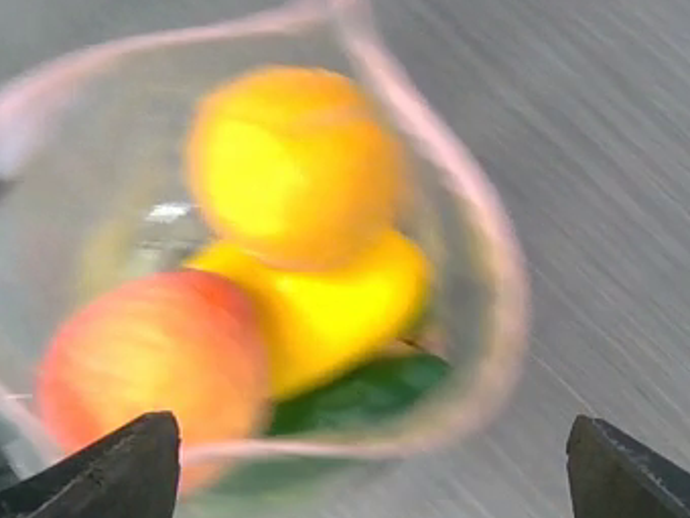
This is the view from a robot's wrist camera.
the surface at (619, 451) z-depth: 11.6 centimetres
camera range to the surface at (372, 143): 22.0 centimetres
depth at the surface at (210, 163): 21.8 centimetres
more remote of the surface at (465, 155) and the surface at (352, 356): The surface at (465, 155)
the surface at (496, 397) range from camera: 44.3 centimetres
